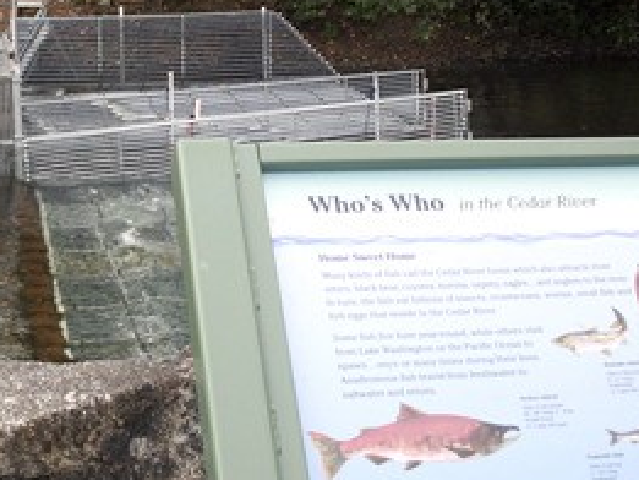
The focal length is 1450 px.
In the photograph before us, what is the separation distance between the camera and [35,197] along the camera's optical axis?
57.6 ft

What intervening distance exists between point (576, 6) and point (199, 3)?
794 centimetres

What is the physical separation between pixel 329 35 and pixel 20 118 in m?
11.6

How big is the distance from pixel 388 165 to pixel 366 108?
15278mm

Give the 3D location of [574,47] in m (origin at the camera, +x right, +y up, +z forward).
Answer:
(5.28, 4.01, 30.45)

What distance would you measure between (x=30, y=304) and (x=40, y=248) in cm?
174

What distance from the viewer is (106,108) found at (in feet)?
62.6

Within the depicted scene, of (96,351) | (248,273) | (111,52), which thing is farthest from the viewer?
(111,52)

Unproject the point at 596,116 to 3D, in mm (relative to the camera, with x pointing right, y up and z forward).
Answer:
(4563, 2054, 24294)

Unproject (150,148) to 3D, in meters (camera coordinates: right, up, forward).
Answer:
(-2.04, 1.11, 17.43)

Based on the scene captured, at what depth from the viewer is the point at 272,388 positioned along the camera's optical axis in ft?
9.84

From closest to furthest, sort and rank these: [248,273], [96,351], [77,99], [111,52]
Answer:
[248,273]
[96,351]
[77,99]
[111,52]

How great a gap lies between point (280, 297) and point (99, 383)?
765mm

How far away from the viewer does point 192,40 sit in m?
23.3

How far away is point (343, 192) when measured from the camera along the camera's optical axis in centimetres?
328

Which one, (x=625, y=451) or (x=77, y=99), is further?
(x=77, y=99)

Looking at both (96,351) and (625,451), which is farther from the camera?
(96,351)

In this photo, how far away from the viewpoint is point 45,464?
3.54m

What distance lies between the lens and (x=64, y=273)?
14164 millimetres

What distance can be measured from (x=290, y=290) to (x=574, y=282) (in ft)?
2.22

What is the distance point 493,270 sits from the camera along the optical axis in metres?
3.32

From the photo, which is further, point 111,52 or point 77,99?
point 111,52

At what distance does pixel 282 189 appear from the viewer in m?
3.25
